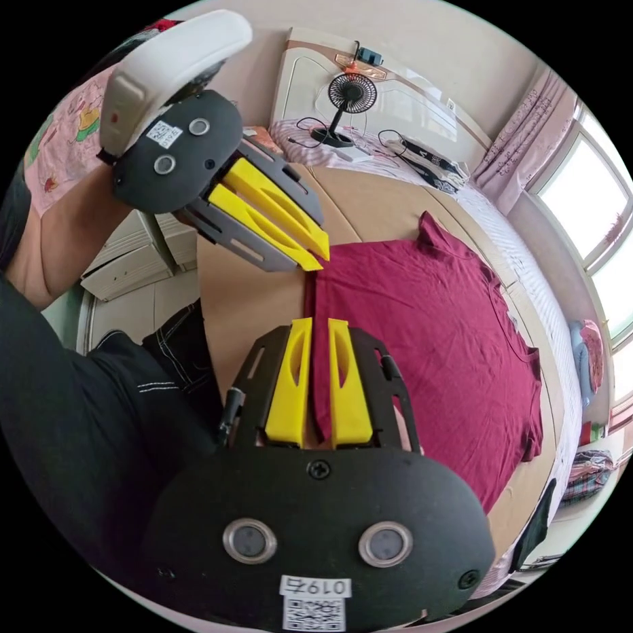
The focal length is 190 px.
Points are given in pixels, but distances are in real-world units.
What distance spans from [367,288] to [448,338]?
0.187m

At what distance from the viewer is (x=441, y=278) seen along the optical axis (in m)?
0.388

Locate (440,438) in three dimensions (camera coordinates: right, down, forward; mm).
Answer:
(196, 191, 225)

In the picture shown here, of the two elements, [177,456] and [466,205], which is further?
[466,205]

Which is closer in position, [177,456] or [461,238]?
[177,456]

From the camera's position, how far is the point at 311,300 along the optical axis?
28.4 cm

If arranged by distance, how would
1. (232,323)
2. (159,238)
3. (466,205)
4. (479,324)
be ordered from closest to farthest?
(232,323) → (479,324) → (159,238) → (466,205)

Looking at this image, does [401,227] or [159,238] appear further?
[159,238]

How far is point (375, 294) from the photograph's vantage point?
0.311 metres

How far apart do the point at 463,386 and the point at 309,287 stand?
12.90 inches

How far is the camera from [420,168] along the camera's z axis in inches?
33.59

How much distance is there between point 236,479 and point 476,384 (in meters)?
0.422

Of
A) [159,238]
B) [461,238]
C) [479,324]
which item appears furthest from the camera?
[159,238]

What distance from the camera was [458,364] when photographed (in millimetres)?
290

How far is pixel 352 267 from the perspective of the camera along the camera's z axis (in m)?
0.324

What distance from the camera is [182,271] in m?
1.052

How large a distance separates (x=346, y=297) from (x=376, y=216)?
0.289m

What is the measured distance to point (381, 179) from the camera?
1.946 feet

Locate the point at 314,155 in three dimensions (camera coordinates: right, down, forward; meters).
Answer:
(-0.009, -0.636, 0.604)

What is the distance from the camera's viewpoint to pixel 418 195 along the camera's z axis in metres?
0.628

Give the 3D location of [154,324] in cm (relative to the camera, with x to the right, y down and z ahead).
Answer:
(-95.2, 3.7, 88.3)

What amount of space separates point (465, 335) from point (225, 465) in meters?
0.442

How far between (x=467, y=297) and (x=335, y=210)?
0.388 meters
